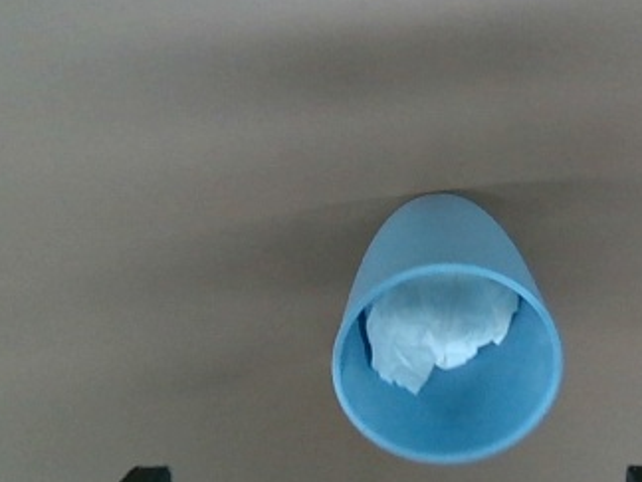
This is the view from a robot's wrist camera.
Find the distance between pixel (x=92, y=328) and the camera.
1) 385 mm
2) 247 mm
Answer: 1
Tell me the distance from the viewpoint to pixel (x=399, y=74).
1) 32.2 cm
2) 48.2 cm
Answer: 1
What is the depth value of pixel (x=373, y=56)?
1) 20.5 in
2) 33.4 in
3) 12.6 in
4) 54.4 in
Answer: 3
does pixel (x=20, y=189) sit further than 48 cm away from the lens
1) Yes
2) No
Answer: 2
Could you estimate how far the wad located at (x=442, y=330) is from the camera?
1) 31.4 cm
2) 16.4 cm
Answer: 1
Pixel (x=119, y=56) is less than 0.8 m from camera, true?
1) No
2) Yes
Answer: 2
